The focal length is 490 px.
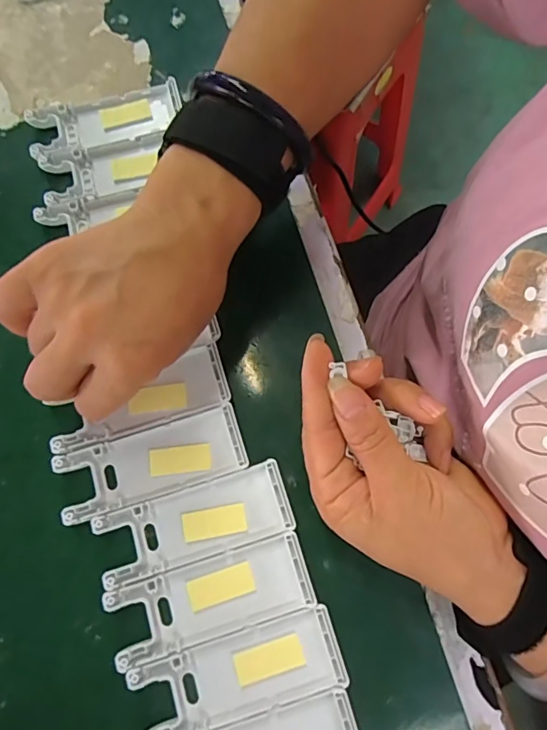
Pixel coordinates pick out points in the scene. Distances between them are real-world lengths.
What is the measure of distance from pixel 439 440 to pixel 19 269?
217 mm

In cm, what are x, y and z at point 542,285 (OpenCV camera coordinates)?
(10.2, -3.0, 18.4)

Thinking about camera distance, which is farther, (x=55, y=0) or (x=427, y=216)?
(x=427, y=216)

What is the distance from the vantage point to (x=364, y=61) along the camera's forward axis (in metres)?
0.237

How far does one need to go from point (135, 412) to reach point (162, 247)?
110 millimetres

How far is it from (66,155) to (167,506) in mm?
240

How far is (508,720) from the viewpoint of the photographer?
0.810 ft

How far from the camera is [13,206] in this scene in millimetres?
329

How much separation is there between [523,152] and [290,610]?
247 millimetres

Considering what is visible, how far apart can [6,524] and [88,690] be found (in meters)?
0.099

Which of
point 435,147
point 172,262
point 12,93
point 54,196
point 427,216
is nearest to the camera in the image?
point 172,262

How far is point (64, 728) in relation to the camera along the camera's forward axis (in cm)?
24.9

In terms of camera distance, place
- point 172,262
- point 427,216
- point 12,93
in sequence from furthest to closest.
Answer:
point 427,216
point 12,93
point 172,262

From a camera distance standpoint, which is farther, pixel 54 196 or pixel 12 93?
pixel 12 93

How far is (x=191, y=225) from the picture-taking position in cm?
22.4

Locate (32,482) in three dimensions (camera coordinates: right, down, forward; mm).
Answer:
(-140, 68, 284)

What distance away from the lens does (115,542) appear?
268mm

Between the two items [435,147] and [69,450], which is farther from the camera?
[435,147]

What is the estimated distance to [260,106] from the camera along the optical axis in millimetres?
216

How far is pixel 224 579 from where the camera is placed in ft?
0.863

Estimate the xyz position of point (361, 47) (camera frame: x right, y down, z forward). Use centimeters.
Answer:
(4.2, -15.2, 23.4)

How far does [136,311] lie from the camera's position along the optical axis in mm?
215

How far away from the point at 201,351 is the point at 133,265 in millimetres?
85
